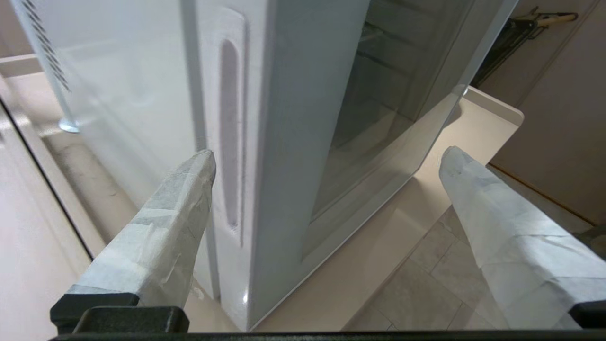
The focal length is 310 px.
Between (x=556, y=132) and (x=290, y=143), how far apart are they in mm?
2171

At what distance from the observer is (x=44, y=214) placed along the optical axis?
0.381 m

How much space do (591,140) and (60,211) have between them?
7.469 feet

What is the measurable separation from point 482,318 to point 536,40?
1.442m

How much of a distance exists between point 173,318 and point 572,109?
2.200 m

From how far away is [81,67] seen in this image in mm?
274

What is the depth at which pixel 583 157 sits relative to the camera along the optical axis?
5.651 ft

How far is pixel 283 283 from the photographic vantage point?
290 mm

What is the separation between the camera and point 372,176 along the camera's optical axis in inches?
12.79

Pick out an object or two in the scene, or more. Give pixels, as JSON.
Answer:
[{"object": "door", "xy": [374, 119]}]

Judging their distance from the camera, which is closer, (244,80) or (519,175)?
(244,80)

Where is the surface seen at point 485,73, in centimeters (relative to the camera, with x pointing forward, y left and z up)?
(177.8, -105.2, 58.6)

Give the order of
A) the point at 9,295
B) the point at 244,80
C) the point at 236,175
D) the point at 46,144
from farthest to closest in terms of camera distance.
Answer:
the point at 46,144, the point at 9,295, the point at 236,175, the point at 244,80

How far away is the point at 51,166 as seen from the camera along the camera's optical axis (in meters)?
0.427

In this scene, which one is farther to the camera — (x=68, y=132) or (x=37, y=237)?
(x=68, y=132)

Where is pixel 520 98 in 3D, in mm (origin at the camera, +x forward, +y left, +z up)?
(1786, -1263, 445)

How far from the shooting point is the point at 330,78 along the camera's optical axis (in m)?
0.147

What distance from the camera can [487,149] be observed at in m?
0.646
